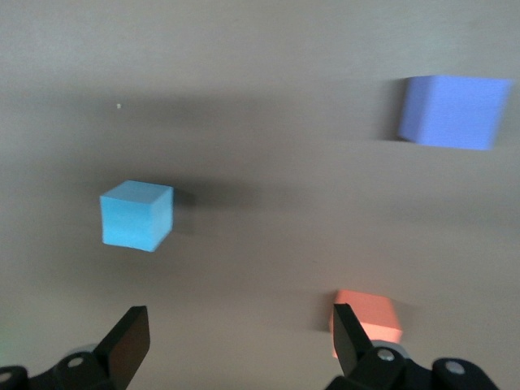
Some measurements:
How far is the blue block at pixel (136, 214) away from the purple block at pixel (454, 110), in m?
~0.324 m
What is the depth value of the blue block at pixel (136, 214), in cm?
The camera is 34.2 cm from the blue block at pixel (136, 214).
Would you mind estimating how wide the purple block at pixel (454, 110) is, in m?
My estimate is 0.059 m.
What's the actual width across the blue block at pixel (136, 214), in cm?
Roughly 8.4 cm.
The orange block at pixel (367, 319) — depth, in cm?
Approximately 36.8 cm.
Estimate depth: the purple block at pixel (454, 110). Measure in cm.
Roughly 26.7 cm.
